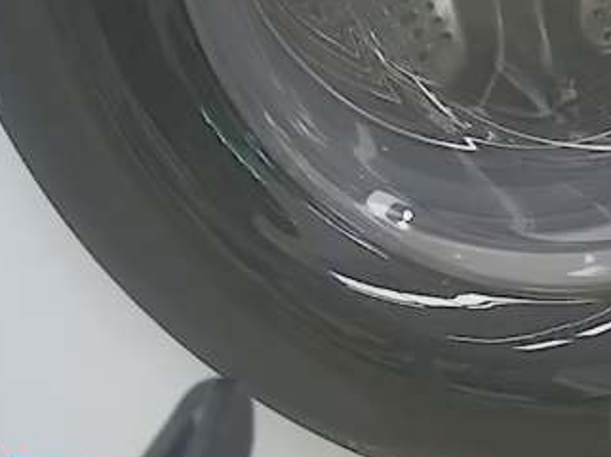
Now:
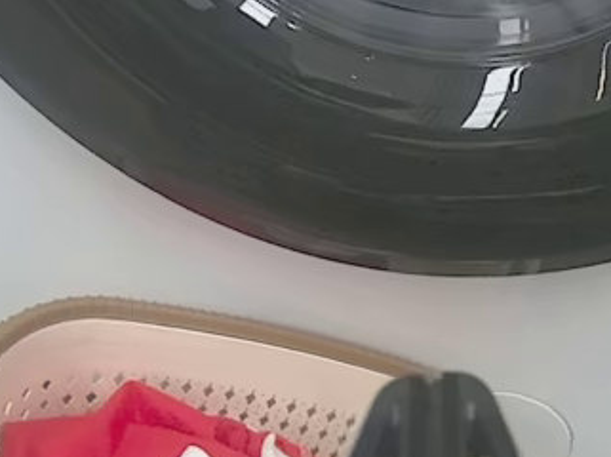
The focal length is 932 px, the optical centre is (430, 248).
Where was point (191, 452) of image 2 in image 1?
out of view
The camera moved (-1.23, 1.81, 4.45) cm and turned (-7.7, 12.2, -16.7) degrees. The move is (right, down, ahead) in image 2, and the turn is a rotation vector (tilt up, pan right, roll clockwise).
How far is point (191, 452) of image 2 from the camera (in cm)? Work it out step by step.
Same point in image 1: out of view, so can't triangulate
Depth ≈ 44.3 cm
